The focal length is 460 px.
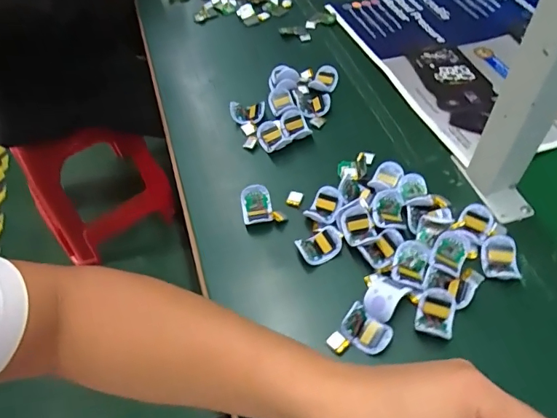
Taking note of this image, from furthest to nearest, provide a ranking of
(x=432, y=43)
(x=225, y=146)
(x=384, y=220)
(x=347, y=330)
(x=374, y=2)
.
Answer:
(x=374, y=2)
(x=432, y=43)
(x=225, y=146)
(x=384, y=220)
(x=347, y=330)

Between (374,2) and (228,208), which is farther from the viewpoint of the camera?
(374,2)

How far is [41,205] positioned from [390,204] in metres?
1.045

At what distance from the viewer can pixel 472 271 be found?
1.380 feet

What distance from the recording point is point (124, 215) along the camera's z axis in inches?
50.19

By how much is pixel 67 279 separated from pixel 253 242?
1.120 feet

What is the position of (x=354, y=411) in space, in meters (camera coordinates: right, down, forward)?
(0.044, 0.117, 0.265)

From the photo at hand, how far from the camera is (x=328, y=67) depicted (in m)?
0.601

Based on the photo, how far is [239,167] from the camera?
0.568 metres

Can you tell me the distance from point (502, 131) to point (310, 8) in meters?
0.403

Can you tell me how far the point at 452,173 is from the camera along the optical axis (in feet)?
1.641

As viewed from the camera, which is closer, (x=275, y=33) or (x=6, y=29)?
(x=275, y=33)

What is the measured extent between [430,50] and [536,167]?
0.224 meters

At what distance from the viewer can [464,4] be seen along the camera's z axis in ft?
2.335

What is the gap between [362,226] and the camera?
45.2 cm

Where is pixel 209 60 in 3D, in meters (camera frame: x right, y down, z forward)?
(-0.100, -0.214, 0.660)

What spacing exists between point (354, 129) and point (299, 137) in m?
0.071

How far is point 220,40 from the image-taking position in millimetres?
693

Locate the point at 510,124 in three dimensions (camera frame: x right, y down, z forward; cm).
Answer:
(20.8, -7.5, 41.0)

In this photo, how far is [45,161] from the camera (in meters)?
1.128

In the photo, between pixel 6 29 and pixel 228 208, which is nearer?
pixel 228 208

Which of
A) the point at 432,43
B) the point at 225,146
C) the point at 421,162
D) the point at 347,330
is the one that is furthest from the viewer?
the point at 432,43

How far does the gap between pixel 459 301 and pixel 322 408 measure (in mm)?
188
